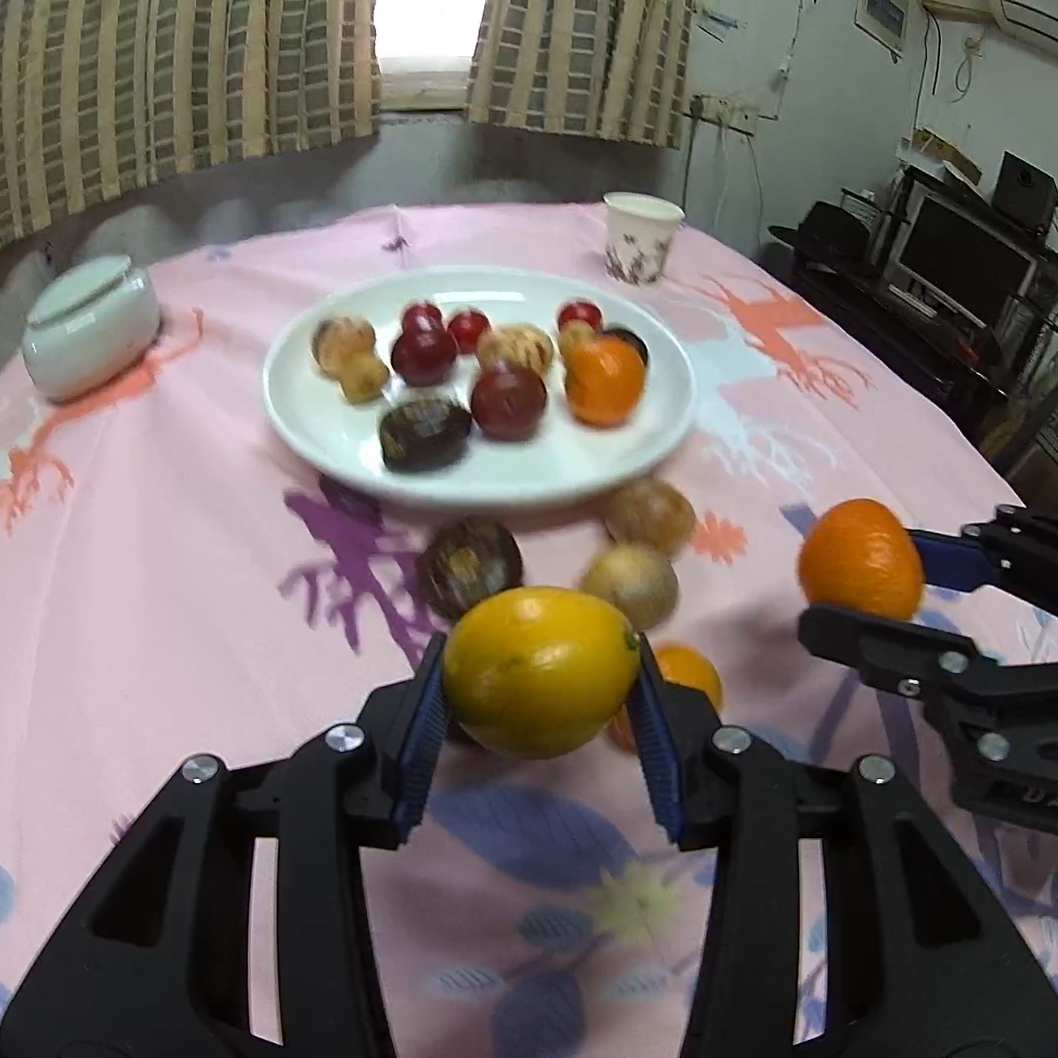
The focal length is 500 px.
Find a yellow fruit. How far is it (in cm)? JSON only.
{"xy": [538, 666], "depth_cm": 9.4}
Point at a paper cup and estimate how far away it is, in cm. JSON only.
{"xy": [642, 222], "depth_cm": 36.9}
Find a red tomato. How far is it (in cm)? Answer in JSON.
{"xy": [465, 325], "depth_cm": 30.3}
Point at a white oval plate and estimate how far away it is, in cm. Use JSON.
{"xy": [570, 461], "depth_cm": 25.8}
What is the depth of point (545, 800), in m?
0.153
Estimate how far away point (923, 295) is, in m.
1.087
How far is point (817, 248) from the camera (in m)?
1.003
